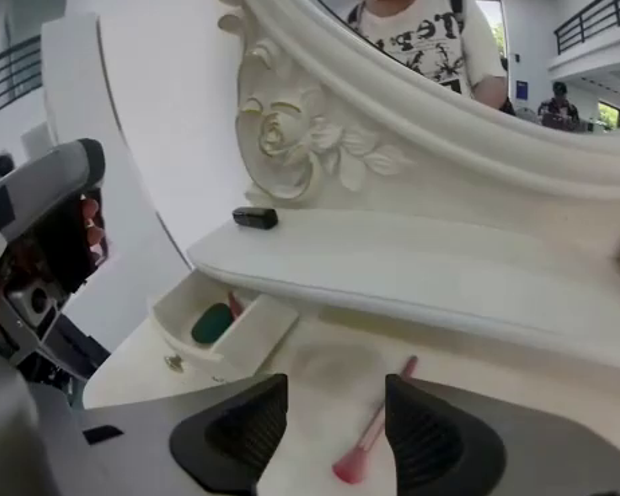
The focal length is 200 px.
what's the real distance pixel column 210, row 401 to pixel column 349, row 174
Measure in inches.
Around 8.8 inches, point to point.
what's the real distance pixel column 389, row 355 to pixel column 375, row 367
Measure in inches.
Around 0.8 inches, point to point.
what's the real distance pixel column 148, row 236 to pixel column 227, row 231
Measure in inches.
Around 34.5 inches, point to point.
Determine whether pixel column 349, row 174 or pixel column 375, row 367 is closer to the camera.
Pixel column 375, row 367 is in front.
